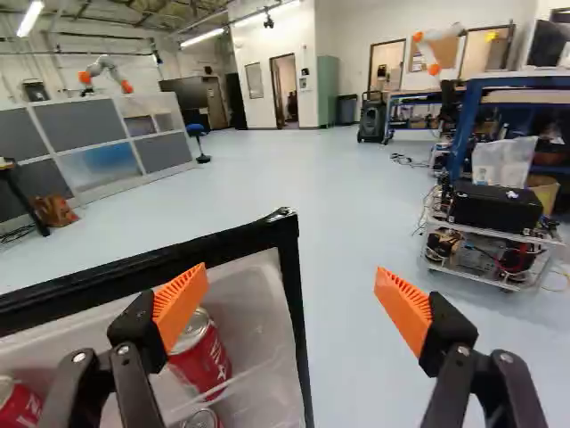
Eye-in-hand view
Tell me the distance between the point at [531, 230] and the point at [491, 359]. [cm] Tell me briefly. Estimated: 120.8 cm.
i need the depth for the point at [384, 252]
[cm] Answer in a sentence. The camera is 144.3 cm from the point at [384, 252].
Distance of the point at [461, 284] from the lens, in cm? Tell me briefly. About 115.2 cm from the camera.
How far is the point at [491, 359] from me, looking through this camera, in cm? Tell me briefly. 10.4 cm or so.
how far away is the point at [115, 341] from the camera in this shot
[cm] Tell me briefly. Depth: 10.0 cm.
